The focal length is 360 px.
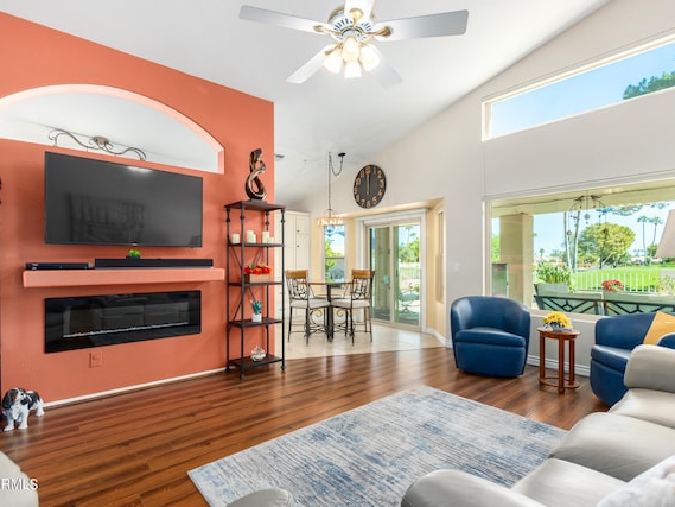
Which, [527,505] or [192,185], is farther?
[192,185]

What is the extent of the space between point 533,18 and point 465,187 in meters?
2.01

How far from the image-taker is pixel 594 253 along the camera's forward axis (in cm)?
406

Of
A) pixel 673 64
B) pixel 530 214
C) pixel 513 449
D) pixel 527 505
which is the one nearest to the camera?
pixel 527 505

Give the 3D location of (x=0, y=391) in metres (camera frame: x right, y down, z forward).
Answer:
(-2.52, 1.03, 2.64)

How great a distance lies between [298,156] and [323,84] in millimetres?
2026

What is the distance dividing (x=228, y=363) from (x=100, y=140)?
3608mm

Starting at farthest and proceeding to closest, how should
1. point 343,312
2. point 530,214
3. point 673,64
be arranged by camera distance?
point 343,312
point 530,214
point 673,64

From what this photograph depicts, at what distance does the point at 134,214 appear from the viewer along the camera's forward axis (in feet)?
11.0

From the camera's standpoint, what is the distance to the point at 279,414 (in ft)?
9.38

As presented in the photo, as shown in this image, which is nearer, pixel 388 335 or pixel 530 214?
pixel 530 214

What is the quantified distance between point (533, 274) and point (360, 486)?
3.65 m

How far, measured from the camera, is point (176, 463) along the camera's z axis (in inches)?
85.4

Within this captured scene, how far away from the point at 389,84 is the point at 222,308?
2.85 metres

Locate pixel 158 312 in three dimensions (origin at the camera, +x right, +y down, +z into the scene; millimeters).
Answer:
(-1802, 596, 3564)

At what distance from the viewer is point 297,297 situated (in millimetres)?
6002

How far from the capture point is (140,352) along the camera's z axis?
11.3ft

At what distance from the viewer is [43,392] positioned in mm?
2955

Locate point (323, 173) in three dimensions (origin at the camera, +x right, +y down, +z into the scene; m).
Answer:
(-0.28, -1.57, 7.02)

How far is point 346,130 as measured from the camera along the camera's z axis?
209 inches

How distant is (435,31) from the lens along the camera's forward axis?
229 centimetres

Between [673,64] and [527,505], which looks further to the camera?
[673,64]

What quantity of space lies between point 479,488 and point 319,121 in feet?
15.6
